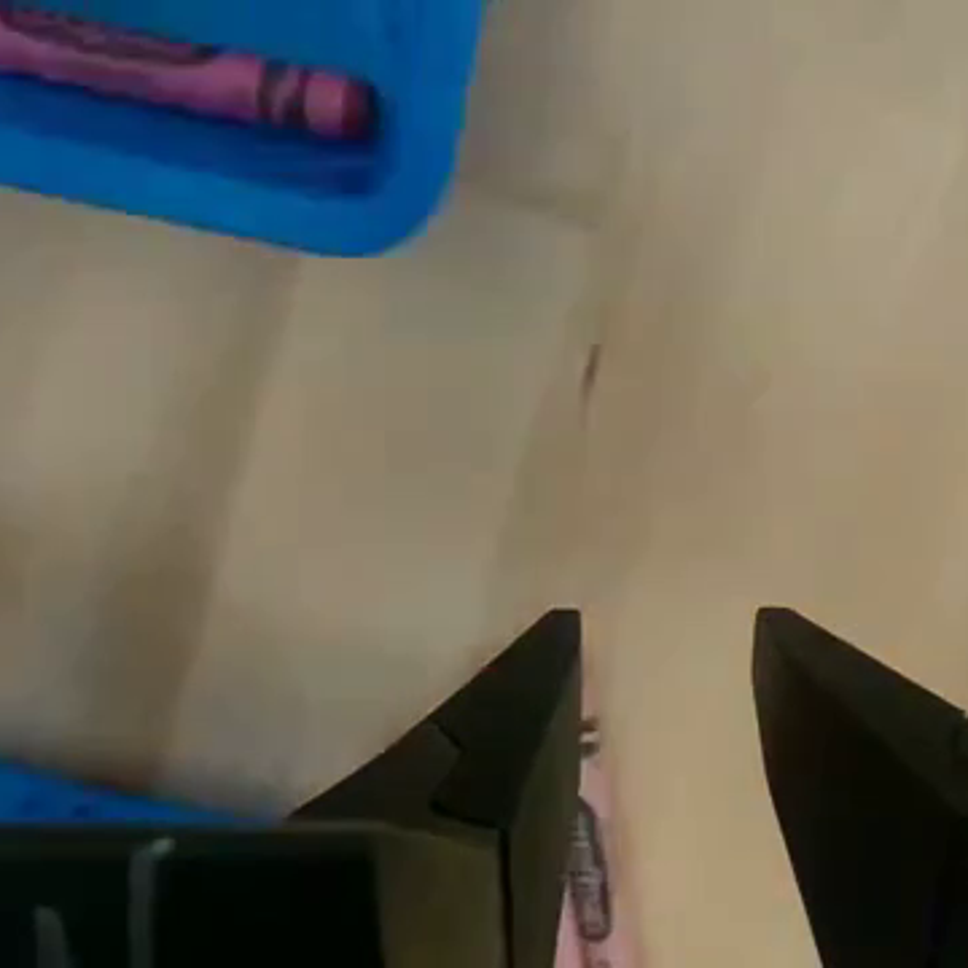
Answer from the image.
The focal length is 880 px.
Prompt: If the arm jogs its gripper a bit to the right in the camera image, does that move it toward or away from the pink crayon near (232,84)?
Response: away from

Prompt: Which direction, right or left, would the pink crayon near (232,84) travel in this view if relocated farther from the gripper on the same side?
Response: left

